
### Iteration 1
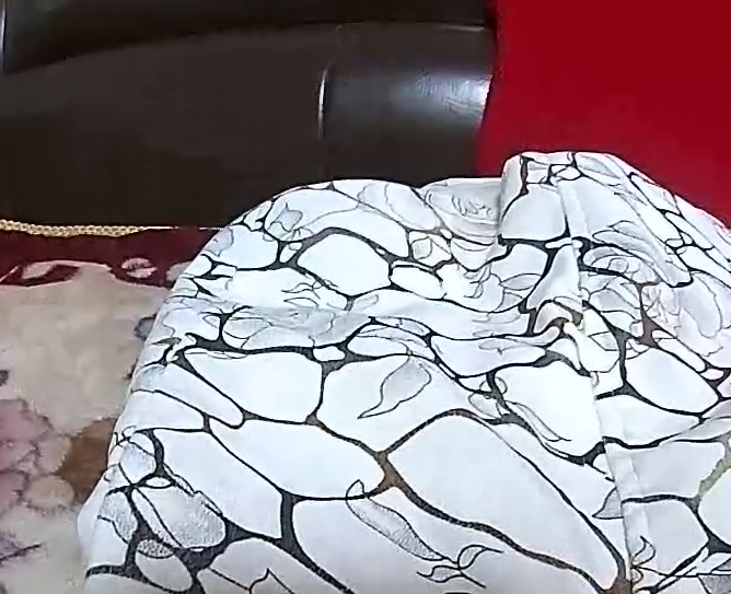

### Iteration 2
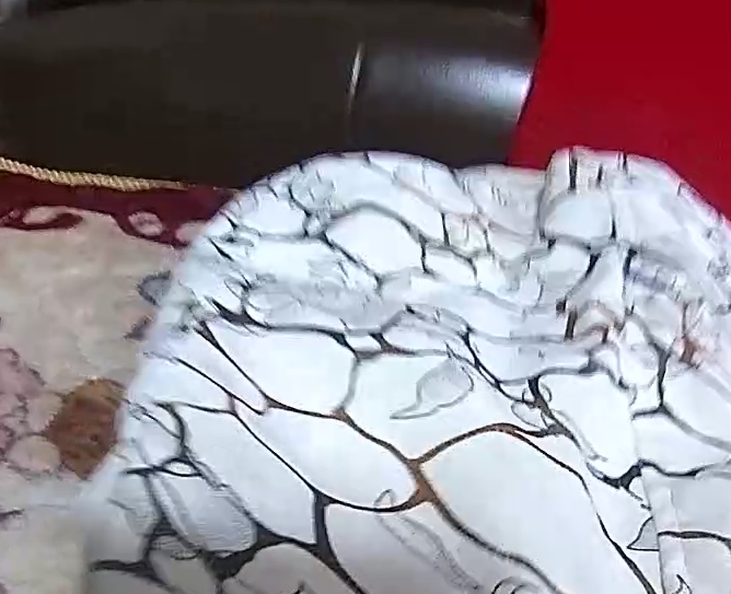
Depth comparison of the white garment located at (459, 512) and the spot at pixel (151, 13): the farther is the spot at pixel (151, 13).
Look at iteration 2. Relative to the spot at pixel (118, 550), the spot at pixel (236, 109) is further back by 36.2 cm.
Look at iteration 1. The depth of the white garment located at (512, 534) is 13.5 cm.
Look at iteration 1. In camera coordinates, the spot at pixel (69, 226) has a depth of 51.6 cm.
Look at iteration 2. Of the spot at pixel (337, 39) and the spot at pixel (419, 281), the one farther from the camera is the spot at pixel (337, 39).
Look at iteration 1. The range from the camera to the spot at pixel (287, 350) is 18.9 cm.
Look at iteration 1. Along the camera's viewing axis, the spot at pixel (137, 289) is 38.3 cm out.
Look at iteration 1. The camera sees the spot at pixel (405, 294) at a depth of 25.4 cm.
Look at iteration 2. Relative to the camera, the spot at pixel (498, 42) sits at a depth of 43.5 cm.
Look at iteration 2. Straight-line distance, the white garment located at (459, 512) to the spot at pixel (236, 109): 39.3 cm.
